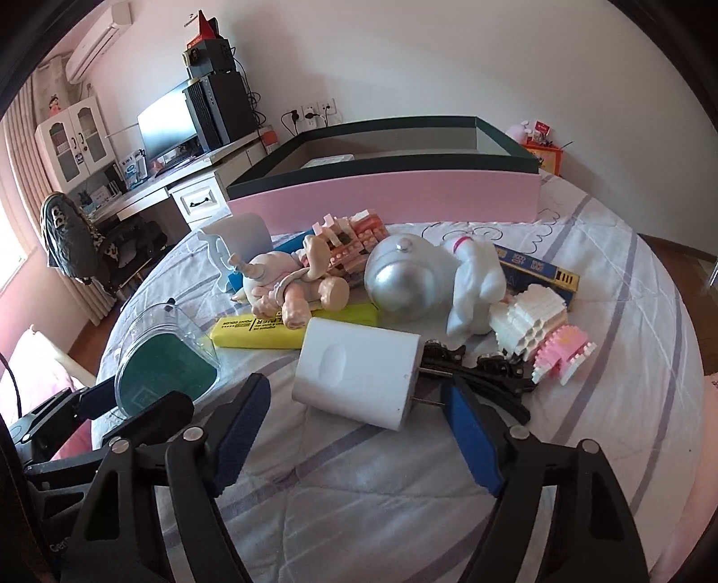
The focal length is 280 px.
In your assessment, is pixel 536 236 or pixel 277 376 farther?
pixel 536 236

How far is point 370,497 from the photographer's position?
87 mm

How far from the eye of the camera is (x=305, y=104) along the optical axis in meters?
1.06

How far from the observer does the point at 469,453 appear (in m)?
0.08

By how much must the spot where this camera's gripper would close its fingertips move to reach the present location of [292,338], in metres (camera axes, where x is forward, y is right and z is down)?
(0.010, -0.032, -0.020)

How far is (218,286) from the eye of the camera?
0.662 ft

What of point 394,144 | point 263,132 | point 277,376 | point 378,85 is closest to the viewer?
point 277,376

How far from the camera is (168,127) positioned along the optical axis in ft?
3.40

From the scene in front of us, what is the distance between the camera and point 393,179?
7.56 inches

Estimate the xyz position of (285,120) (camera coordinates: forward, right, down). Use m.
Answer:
(1.131, -0.344, -0.938)

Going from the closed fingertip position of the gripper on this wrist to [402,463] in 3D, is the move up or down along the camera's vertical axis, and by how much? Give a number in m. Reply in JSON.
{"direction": "down", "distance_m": 0.025}

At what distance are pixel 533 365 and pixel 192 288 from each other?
0.25m

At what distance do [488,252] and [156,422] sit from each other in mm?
164

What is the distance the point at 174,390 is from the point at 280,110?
145.1 cm

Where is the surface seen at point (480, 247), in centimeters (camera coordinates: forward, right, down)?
(11.3, 5.7, -2.7)

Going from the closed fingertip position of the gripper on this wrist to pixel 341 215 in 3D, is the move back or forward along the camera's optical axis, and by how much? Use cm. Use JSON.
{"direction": "forward", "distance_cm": 9.4}

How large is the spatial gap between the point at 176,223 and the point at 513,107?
234.2 centimetres

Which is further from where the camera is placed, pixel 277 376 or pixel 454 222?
pixel 454 222

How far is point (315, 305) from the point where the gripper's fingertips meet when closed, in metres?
0.04

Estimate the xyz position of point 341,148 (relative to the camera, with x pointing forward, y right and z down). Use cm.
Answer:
(37.4, -1.8, -24.4)

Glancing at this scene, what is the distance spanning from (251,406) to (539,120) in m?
1.52

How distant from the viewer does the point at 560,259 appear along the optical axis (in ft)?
0.50

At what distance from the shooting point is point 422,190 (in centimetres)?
19.4

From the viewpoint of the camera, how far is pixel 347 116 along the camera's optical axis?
1093mm

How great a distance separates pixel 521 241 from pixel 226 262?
22.8 cm

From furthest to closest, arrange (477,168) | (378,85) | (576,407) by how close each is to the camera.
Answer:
(378,85) > (477,168) > (576,407)
